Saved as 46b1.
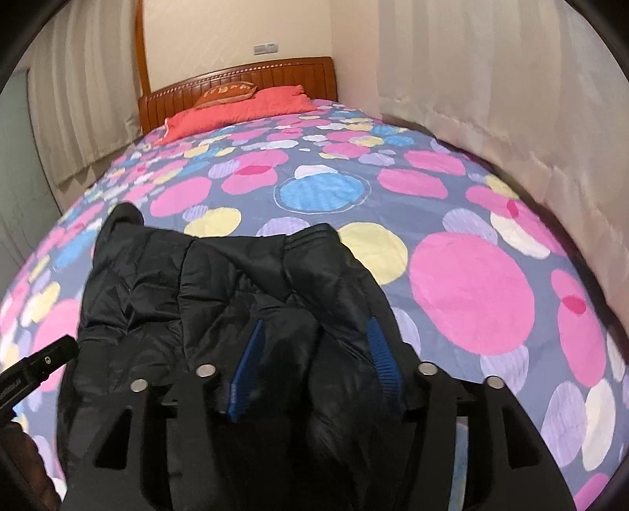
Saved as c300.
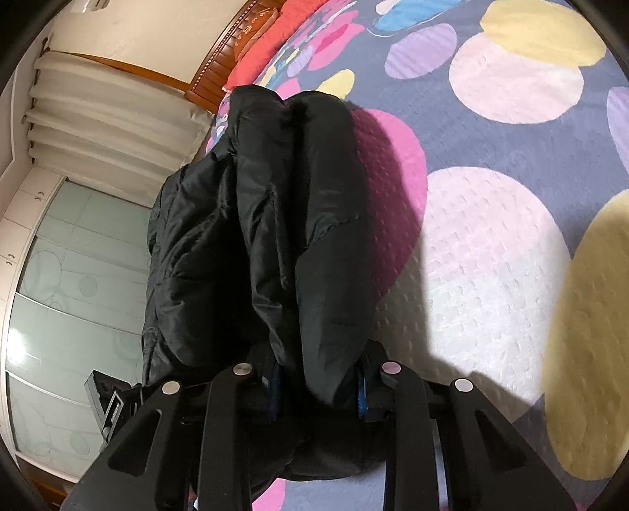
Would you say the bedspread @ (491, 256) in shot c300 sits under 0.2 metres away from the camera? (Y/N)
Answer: Y
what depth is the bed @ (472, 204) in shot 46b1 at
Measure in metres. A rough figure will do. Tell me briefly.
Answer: Roughly 0.34 metres from the viewpoint.
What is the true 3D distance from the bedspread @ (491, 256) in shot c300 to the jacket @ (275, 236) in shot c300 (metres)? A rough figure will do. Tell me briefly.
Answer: About 0.08 metres, straight-line.
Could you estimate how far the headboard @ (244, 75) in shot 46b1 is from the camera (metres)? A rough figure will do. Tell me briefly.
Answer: Close to 1.22 metres.
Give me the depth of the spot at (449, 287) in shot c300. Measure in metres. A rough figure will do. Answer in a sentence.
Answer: I'd estimate 0.09 metres.
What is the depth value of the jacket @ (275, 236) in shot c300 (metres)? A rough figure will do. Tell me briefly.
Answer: About 0.09 metres.
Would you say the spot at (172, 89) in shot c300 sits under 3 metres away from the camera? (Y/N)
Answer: Y
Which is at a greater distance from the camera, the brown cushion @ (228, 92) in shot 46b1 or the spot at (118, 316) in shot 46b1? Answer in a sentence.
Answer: It's the brown cushion @ (228, 92) in shot 46b1.
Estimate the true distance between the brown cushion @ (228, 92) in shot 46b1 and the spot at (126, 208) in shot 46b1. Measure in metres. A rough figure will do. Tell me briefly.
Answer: Around 1.24 metres, point to point.
